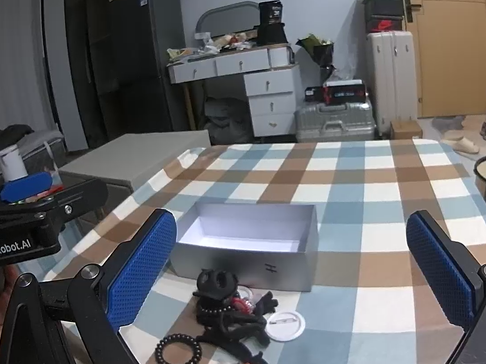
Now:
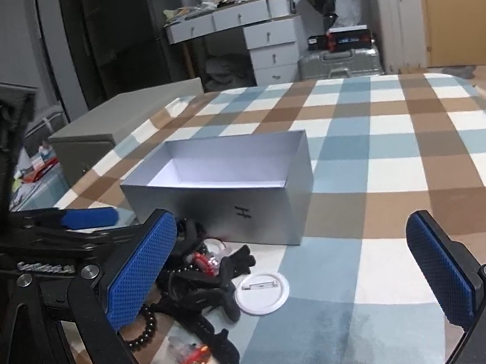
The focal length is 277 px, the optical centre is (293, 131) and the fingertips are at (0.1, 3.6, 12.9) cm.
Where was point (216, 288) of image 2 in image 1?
[254, 323]
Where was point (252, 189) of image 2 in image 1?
[279, 252]
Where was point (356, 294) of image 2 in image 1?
[354, 326]
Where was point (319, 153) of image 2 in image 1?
[322, 217]
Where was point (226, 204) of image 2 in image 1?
[257, 261]
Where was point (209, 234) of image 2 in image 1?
[239, 282]
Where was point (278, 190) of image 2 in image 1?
[299, 254]
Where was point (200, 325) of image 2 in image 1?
[240, 350]
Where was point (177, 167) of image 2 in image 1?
[203, 223]
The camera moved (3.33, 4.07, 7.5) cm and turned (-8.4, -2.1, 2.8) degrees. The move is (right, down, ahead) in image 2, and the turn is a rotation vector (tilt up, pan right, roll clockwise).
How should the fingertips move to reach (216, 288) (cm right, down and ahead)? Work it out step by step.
Same point in image 1: (254, 323)
Lens distortion: too large to triangulate
Estimated depth ≈ 16.5 cm
Right of the camera ≈ -5.4 cm
Down from the camera ≈ 10.9 cm
From the fingertips = (right, down, depth) - fingertips = (-5.4, 10.9, 16.5) - (0.1, 3.6, 12.9) = (-5.5, 7.3, 3.6) cm
Is that point where the fingertips would close? no
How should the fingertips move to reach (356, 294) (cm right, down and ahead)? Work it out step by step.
Same point in image 1: (354, 326)
Lens distortion: too large to triangulate
Estimated depth ≈ 16.8 cm
Right of the camera ≈ 4.5 cm
Down from the camera ≈ 11.5 cm
From the fingertips = (right, down, depth) - fingertips = (4.5, 11.5, 16.8) - (0.1, 3.6, 12.9) = (4.4, 7.9, 3.9) cm
Is that point where the fingertips would close? no
